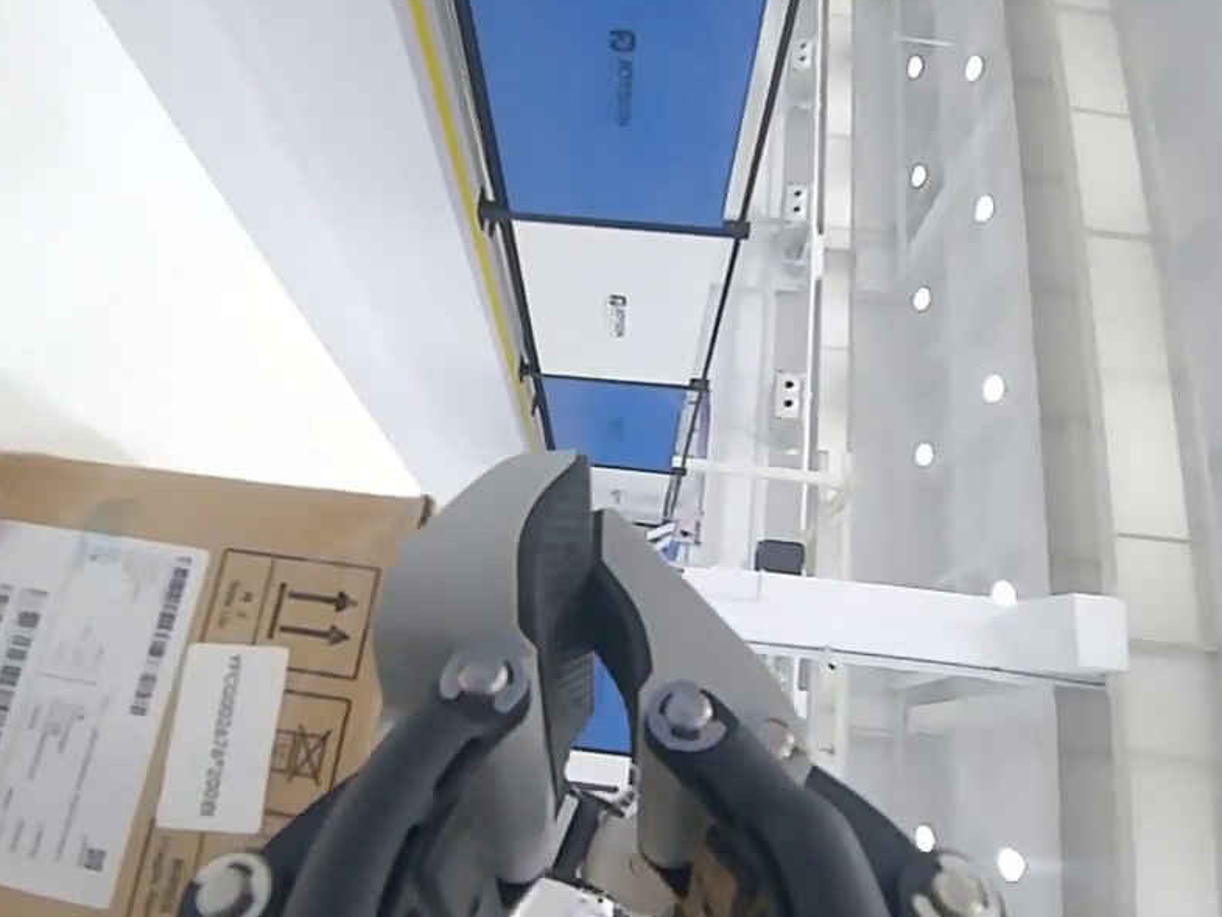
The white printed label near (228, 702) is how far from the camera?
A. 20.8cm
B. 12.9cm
A. 20.8cm

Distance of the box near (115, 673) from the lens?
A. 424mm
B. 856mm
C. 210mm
C. 210mm

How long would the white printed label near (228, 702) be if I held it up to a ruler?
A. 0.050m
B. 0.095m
A. 0.050m

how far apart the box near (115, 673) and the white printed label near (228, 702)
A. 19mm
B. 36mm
B. 36mm

